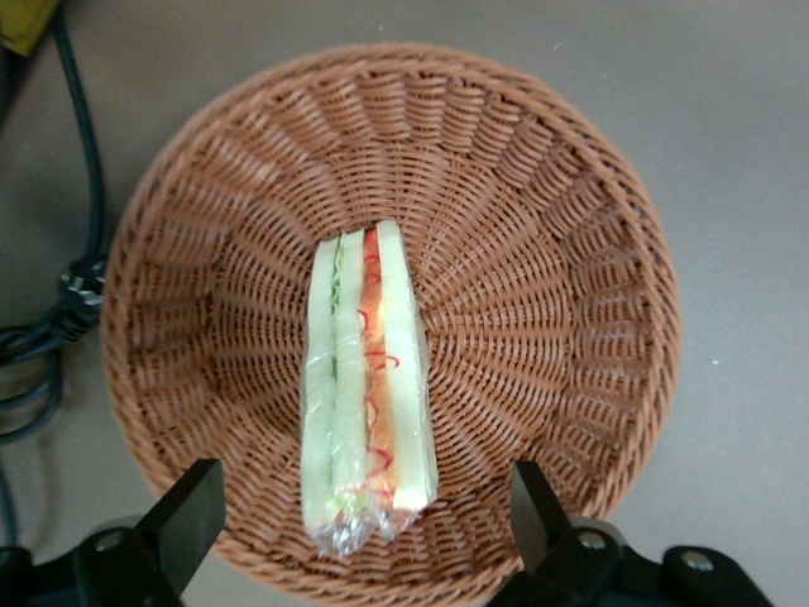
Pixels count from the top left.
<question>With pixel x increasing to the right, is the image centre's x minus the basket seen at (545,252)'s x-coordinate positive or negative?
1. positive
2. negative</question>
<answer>2.</answer>
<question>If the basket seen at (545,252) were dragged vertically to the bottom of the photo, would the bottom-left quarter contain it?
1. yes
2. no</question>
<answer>2.</answer>
